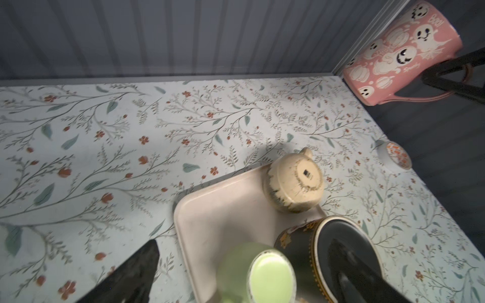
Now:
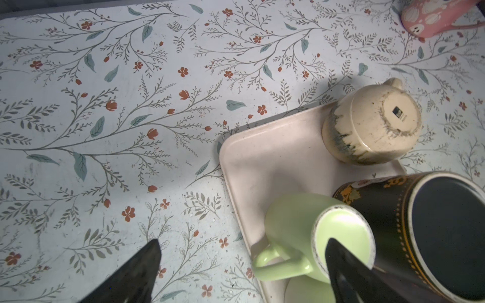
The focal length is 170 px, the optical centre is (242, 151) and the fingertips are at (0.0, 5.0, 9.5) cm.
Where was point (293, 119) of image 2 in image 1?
[239, 178]
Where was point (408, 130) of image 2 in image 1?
[314, 186]
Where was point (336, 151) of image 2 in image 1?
[273, 203]
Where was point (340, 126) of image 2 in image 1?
[272, 184]
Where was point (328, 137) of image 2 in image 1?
[266, 192]
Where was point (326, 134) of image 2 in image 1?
[266, 189]
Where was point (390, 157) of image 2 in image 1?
[308, 206]
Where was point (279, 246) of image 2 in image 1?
[227, 298]
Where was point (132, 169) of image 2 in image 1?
[79, 237]
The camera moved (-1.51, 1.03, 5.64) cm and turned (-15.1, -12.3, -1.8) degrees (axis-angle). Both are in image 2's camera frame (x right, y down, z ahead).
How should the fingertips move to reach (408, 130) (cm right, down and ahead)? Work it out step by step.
Match in image 1: (314, 186)
Lens distortion: small
Corrected for the turn = (314, 186) rotated by (15.1, 12.3, 1.8) degrees = (359, 145)
Disparity in x = 359 - 408 = -49 px
Pixels from centre = 359 - 242 = 117 px
Depth = (focal length × move right - pixels from centre × move ahead) / disparity = (170 × (-1.51) - 117 × 5.64) / (-49) = (-256.7 - 659.88) / (-49) = -916.58 / (-49) = 18.7 cm
Right of the camera = (x - centre x) × depth / focal length = (408 - 242) × 18.7 / 170 = 18.3 cm
Down from the camera = (y - centre y) × depth / focal length = (130 - 151) × 18.7 / 170 = -2.3 cm
From the fingertips = (right, down, depth) - fingertips = (18.3, -2.3, 18.7) - (0.0, 5.0, 9.5) = (18.3, -7.3, 9.2) cm
Between the fingers? no
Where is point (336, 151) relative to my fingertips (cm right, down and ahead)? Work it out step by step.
Match in image 1: (273, 203)
Lens distortion: small
Corrected for the turn = (273, 203) rotated by (15.1, 12.3, 1.8) degrees = (310, 160)
Disparity in x = 310 - 336 = -26 px
Pixels from centre = 310 - 242 = 68 px
Depth = (focal length × move right - pixels from centre × move ahead) / disparity = (170 × (-1.51) - 68 × 5.64) / (-26) = (-256.7 - 383.52) / (-26) = -640.22 / (-26) = 24.6 cm
Right of the camera = (x - centre x) × depth / focal length = (336 - 242) × 24.6 / 170 = 13.6 cm
Down from the camera = (y - centre y) × depth / focal length = (151 - 151) × 24.6 / 170 = 0.0 cm
From the fingertips = (right, down, depth) - fingertips = (13.6, 0.0, 24.6) - (0.0, 5.0, 9.5) = (13.6, -5.0, 15.1) cm
Between the fingers? no
